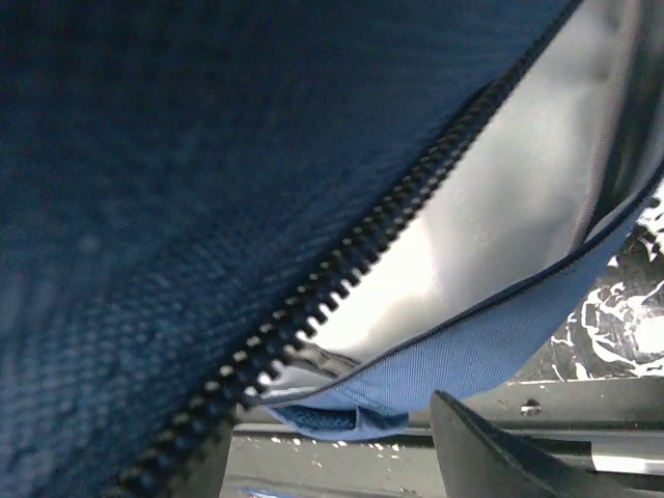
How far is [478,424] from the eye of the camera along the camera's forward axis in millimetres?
85

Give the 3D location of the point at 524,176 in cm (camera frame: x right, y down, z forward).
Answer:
(9.5, -3.8, 20.3)

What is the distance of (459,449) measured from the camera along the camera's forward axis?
98 mm

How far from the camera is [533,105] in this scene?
0.190 m

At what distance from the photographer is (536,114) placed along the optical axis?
19.1 centimetres

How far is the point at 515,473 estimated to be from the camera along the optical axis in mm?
70

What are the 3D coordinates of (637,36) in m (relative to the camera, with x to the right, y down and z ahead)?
(0.118, -0.085, 0.158)

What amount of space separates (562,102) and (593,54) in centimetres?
2.1

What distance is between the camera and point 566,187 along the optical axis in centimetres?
19.2

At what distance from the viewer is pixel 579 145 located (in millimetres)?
184

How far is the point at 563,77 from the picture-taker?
180 millimetres

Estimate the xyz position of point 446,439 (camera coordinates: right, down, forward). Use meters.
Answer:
(0.030, 0.050, 0.109)

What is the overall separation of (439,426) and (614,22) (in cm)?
17.1

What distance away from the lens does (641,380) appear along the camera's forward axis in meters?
0.202
